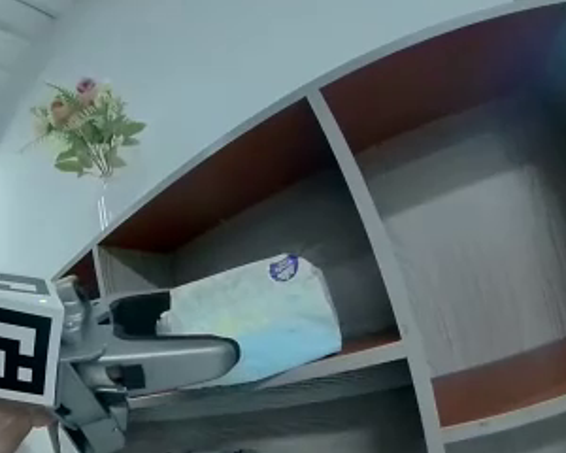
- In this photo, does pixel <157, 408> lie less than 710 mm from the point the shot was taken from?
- yes
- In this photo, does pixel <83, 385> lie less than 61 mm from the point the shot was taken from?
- no
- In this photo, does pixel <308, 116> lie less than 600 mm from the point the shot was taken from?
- yes
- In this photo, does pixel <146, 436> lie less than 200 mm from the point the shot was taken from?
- no
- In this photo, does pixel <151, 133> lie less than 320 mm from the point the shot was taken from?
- no
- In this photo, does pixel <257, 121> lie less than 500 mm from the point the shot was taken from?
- yes
